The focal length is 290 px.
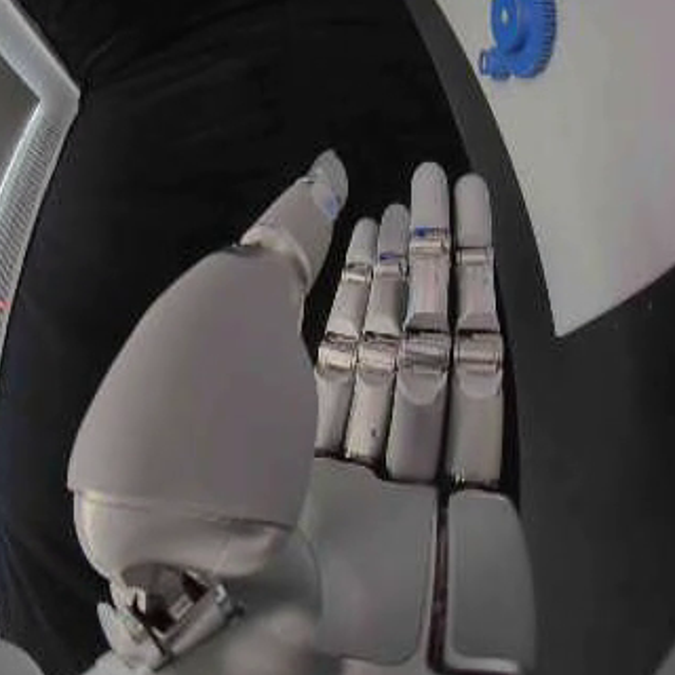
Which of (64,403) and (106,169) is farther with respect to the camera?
(106,169)

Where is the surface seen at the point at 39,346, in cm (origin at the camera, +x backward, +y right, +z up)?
(-66.5, -108.8, -7.7)

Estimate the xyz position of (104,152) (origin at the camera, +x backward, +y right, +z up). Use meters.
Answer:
(-0.840, -1.012, 0.635)

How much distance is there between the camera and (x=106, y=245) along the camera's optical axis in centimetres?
73.2

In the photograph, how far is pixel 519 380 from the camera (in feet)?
0.739

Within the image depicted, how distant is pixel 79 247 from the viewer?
0.745 meters

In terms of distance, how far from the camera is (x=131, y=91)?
0.917 metres

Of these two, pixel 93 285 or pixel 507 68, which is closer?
pixel 507 68

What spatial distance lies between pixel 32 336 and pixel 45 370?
174mm

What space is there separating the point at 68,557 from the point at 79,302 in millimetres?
685

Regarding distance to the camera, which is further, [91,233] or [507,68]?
[91,233]

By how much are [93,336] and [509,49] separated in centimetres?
104.1

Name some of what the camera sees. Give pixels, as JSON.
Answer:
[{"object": "flat palm", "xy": [408, 351]}, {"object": "gear", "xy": [517, 11]}]

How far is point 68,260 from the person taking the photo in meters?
0.739

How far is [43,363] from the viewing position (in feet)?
2.149

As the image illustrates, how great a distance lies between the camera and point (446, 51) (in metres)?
0.265

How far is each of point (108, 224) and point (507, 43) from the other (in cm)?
113.4

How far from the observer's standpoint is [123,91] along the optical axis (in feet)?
3.056
